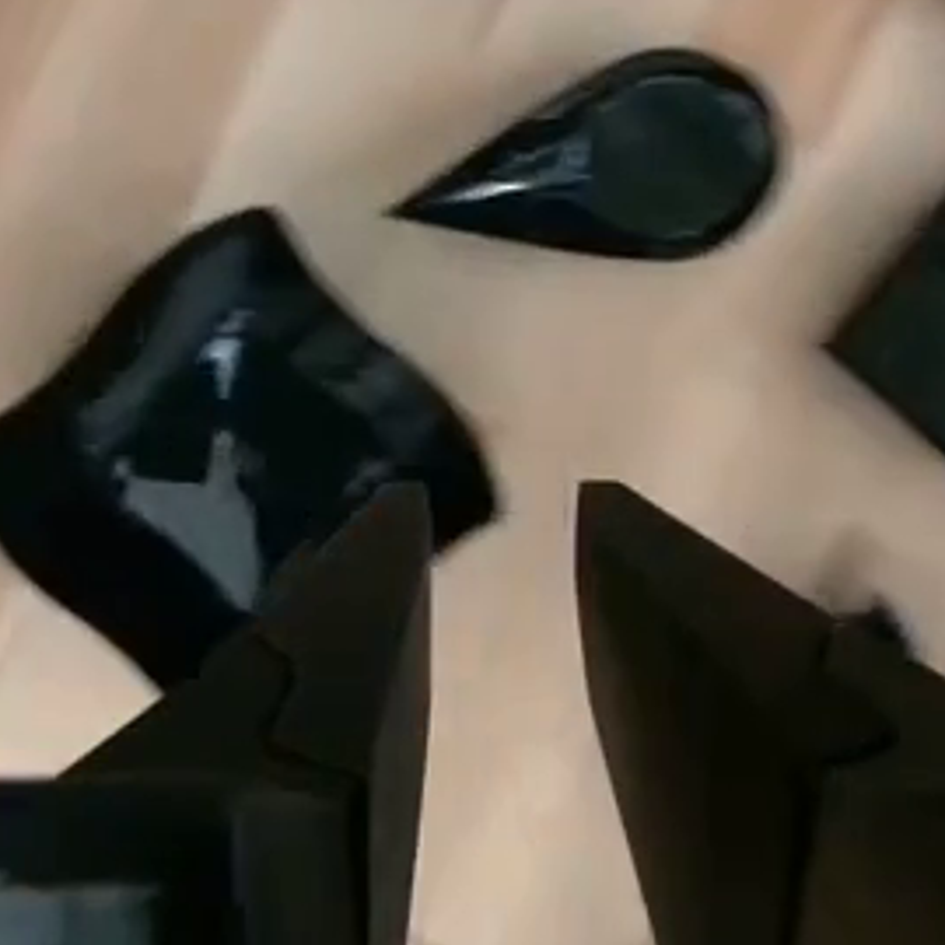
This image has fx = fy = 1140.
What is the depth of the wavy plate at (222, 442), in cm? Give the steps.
True span ≈ 8.5 cm
Edge pixels: (81, 619), (372, 340)
Apparent span = sqrt((372 - 81)^2 + (619 - 340)^2) = 403 px
Depth = focal length * true span / apparent span = 1140 * 8.5 / 403 = 24.0 cm
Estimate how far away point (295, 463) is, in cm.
23.3
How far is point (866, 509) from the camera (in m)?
0.282
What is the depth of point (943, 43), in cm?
28.0
